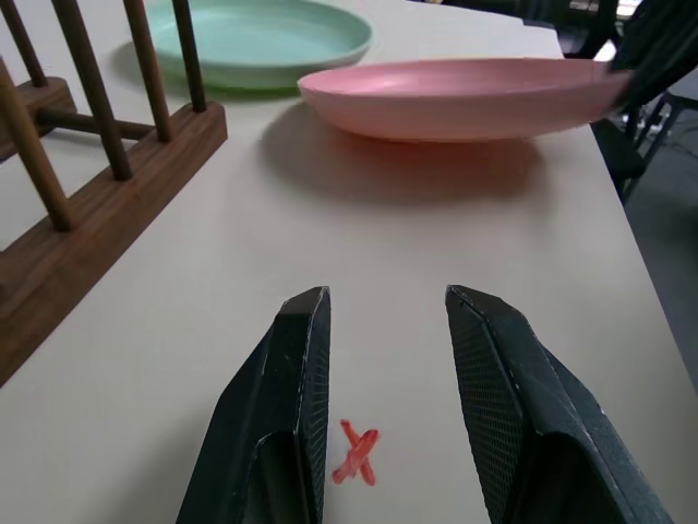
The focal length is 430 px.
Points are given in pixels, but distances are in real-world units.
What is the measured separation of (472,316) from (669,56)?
16.8cm

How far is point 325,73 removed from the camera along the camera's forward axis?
288 mm

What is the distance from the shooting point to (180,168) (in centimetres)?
21.6

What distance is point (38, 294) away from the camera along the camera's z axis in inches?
5.66

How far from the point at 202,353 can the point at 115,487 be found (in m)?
0.046

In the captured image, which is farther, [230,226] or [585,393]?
[230,226]

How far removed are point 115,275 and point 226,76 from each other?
0.576 ft

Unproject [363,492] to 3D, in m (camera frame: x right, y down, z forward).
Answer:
(0.004, 0.062, 0.116)

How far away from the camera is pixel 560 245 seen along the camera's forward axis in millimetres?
208

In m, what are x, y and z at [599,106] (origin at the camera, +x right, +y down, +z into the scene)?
(0.113, -0.071, 0.192)

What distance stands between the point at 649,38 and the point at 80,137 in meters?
0.290

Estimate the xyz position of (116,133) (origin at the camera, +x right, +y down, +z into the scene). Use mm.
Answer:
(-97, -54, 179)

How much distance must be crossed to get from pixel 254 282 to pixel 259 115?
156mm

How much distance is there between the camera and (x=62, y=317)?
153 mm

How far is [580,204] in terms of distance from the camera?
0.775 ft

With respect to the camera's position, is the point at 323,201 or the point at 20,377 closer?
the point at 20,377

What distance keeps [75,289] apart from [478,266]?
161mm

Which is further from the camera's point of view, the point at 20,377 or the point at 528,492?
the point at 20,377

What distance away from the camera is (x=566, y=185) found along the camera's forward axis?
251mm

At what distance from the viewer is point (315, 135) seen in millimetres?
270

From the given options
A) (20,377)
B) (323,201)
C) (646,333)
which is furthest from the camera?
(323,201)

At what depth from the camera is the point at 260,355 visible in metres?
0.071

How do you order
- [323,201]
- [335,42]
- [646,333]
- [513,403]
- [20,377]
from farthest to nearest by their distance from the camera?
[335,42] → [323,201] → [646,333] → [20,377] → [513,403]
